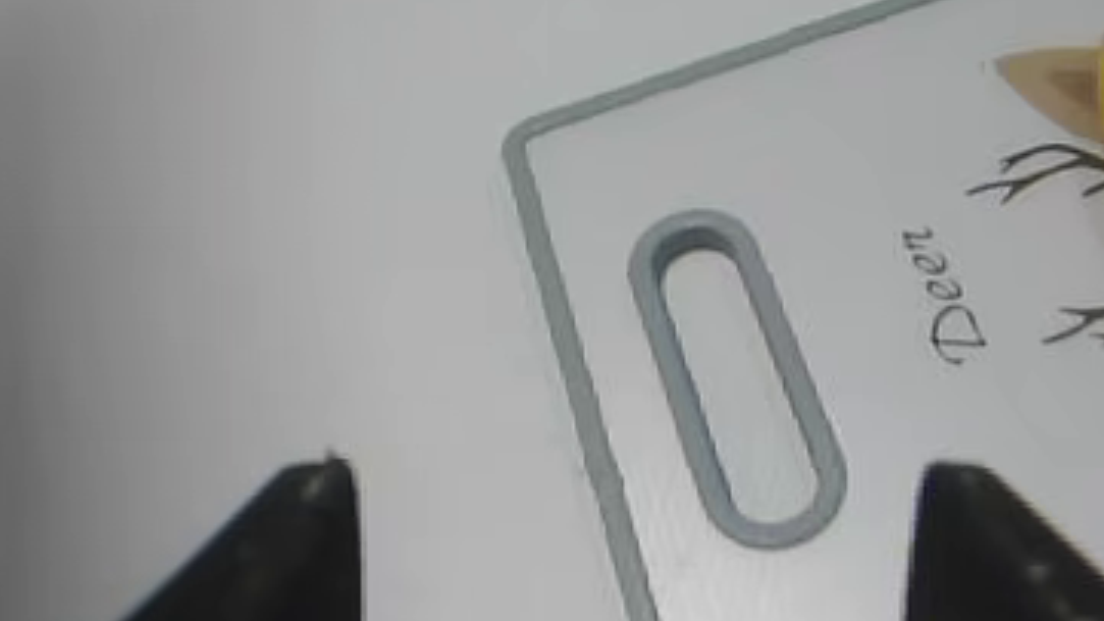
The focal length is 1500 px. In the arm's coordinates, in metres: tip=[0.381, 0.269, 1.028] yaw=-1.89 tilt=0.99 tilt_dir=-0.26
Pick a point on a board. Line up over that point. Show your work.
Board: pixel (842, 255)
Spot straight below the gripper: below the image
Offset right in the image ~ 0.044 m
Offset up in the image ~ 0.195 m
Image right, in the arm's axes = (cos(yaw), sin(yaw)) = (cos(-1.89), sin(-1.89)) = (-0.314, -0.949)
Image up, in the arm's axes = (-sin(yaw), cos(yaw)) = (0.949, -0.314)
Move = offset right * image right + offset up * image up = 0.044 * (-0.314, -0.949) + 0.195 * (0.949, -0.314) = (0.171, -0.103) m
New position = tip + move = (0.381, 0.269) + (0.171, -0.103) = (0.552, 0.166) m
Length of the move = sqrt(0.171**2 + (-0.103)**2) = 0.200 m
Already lined up (within 0.02 m)? 0.200 >= 0.02, so no
